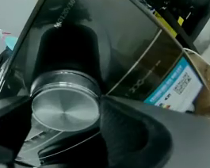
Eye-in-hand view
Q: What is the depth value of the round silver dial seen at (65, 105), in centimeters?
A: 10 centimeters
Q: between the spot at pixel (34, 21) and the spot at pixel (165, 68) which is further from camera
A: the spot at pixel (165, 68)
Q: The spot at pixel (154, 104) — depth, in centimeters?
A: 15 centimeters
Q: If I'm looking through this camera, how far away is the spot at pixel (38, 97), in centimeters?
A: 10 centimeters
